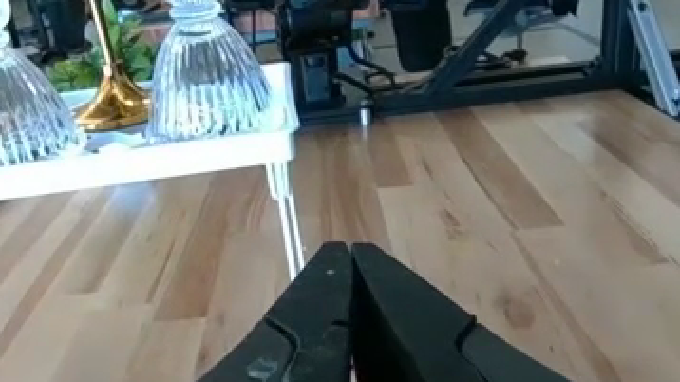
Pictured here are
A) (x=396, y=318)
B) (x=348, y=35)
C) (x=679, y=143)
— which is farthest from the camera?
(x=348, y=35)

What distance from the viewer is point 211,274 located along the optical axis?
0.46m

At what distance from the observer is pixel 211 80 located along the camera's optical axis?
28.0cm

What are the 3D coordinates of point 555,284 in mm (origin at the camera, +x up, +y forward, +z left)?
(-61, 413, -140)

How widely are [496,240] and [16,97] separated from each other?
1.110 ft

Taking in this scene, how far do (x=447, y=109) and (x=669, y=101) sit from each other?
0.777 ft

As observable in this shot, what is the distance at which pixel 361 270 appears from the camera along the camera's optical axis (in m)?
0.09

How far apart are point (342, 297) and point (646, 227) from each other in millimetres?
441

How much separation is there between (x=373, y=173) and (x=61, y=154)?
14.12 inches

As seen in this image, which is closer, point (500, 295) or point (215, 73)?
point (215, 73)

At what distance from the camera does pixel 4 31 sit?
28.1 cm

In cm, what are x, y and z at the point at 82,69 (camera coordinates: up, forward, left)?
(12.9, 63.1, 27.3)

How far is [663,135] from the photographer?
61.7 centimetres

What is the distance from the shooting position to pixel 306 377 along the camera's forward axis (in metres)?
0.06

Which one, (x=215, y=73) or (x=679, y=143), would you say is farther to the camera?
(x=679, y=143)

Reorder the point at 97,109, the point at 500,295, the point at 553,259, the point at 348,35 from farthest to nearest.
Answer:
1. the point at 348,35
2. the point at 553,259
3. the point at 500,295
4. the point at 97,109

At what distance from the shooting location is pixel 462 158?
2.017ft

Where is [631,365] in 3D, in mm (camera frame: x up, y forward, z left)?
(-93, 339, -154)

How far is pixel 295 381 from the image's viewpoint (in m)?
0.06

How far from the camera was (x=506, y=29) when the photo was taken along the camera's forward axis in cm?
72.1

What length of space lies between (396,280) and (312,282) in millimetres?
12

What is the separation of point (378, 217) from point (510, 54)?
0.46m
